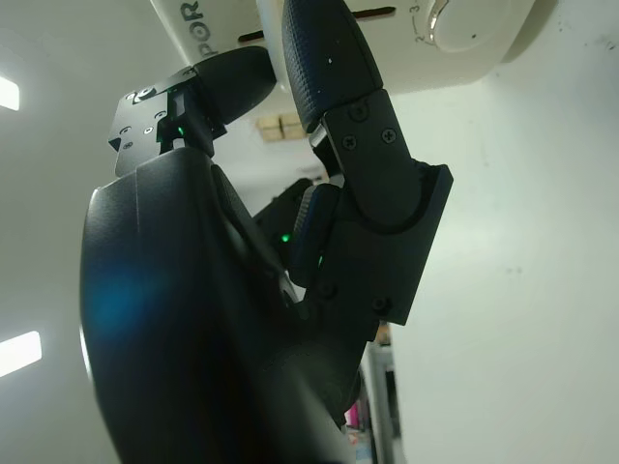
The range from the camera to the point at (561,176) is 0.129 meters.
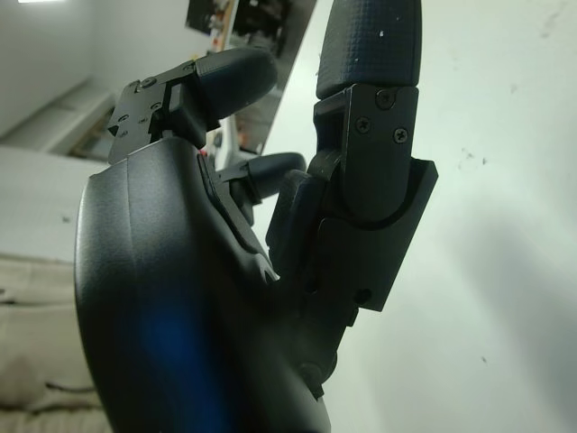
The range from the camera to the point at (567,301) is 0.114 meters.
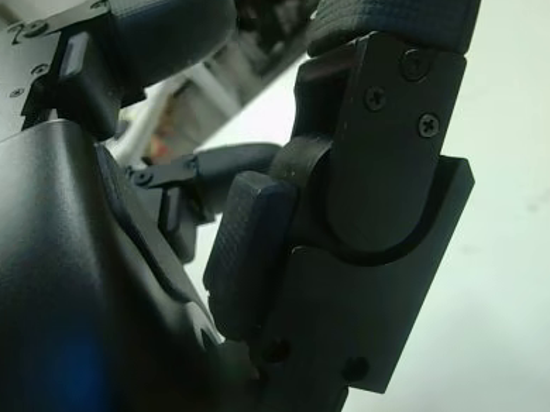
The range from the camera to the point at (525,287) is 0.165 meters.
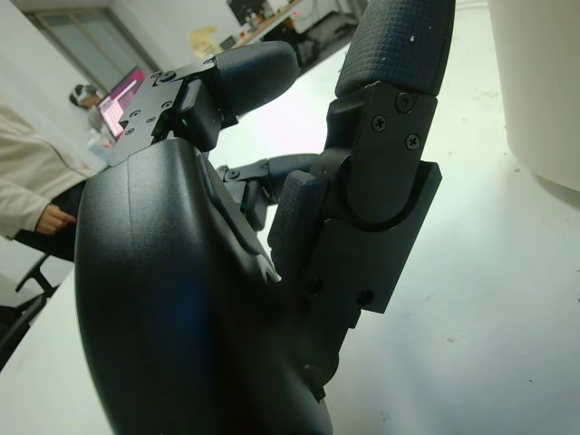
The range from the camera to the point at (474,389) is 0.094 meters.
